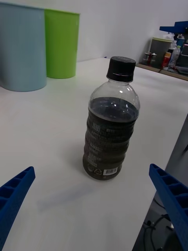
Q: how wide the bottle at pixel [112, 129] is? Roughly is fine.
A: About 6 centimetres
Q: Checking: how far is the bottle at pixel [112, 129] from my camera right now? Roughly is fine.
A: About 19 centimetres
